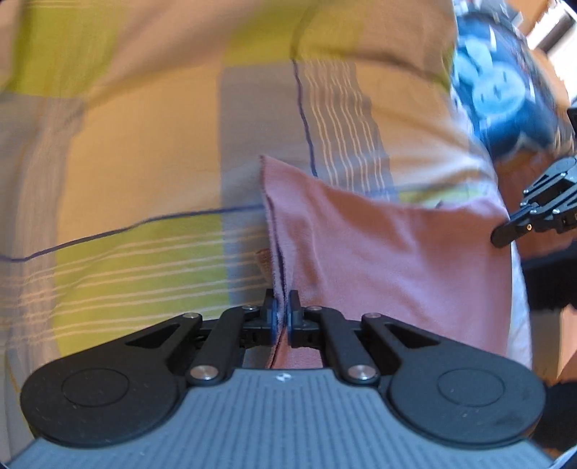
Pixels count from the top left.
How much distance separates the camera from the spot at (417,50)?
25.7 cm
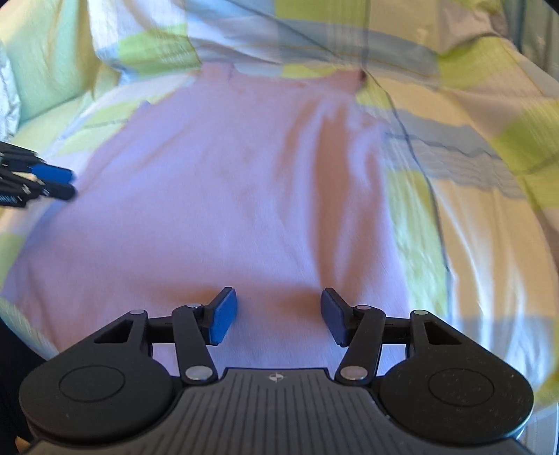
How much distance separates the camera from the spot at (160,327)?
7.9 cm
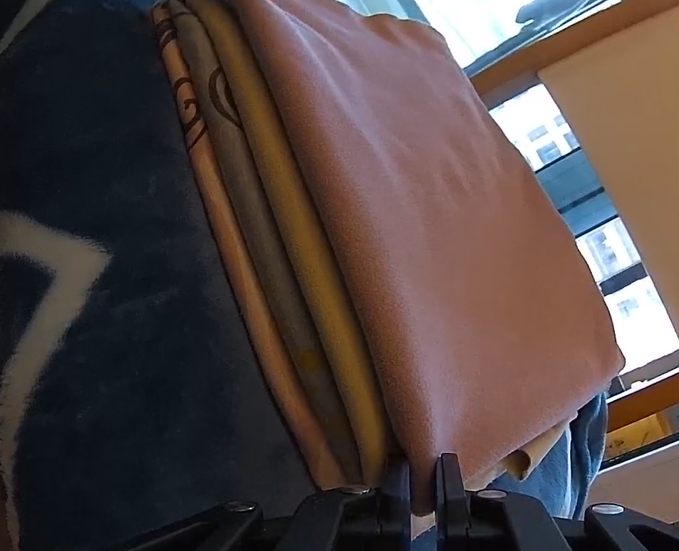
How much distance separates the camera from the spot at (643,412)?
40.8 cm
